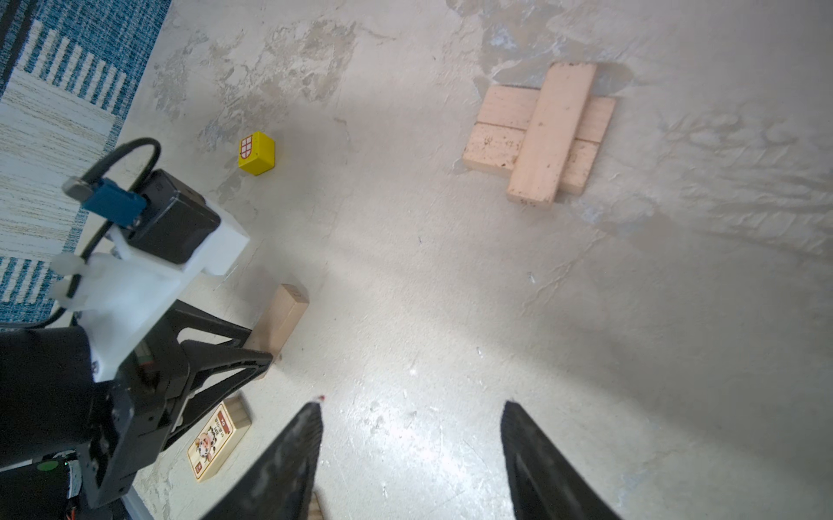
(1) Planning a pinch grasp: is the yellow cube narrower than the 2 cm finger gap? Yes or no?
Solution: No.
